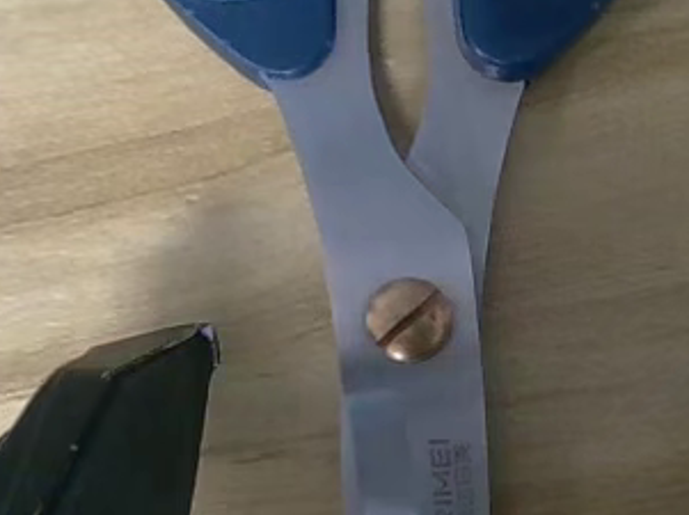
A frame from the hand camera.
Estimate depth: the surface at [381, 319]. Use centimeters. ~10.9 cm
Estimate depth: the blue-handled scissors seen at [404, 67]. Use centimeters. ~11.5 cm
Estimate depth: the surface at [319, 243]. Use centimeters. ~11.4 cm
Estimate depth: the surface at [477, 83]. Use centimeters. ~11.2 cm
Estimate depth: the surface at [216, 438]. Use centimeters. ~11.4 cm
